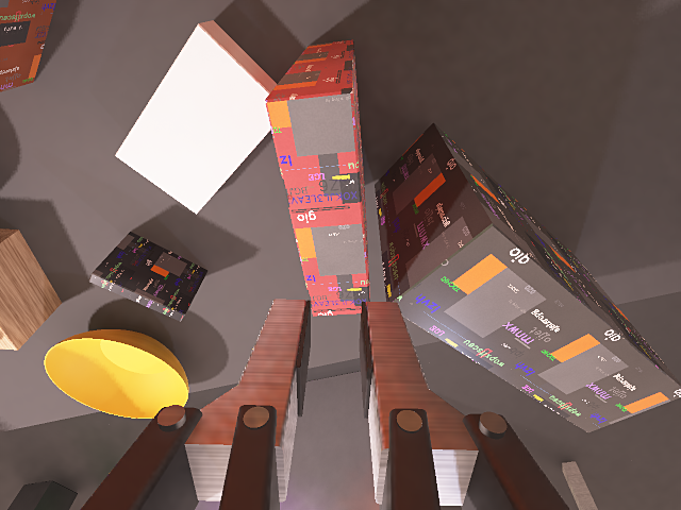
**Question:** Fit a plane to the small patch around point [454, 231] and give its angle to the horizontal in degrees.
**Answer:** 90°

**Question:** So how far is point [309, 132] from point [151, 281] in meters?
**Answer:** 0.265 m

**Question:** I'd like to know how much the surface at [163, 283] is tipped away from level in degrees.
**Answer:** 90°

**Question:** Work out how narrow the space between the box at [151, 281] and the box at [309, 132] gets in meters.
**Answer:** 0.163 m

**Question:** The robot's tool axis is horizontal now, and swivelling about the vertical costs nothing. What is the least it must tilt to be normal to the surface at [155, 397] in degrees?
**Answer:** 42°

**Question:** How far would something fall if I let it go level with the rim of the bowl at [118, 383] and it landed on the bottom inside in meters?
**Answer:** 0.044 m

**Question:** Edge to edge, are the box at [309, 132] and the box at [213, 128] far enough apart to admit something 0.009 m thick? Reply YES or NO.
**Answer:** YES

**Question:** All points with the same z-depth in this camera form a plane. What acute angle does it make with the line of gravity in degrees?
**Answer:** 53°

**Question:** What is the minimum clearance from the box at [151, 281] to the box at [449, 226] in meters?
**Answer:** 0.199 m

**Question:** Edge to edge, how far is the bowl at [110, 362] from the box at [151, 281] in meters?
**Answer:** 0.095 m

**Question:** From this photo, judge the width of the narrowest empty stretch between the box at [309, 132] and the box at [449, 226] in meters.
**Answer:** 0.009 m

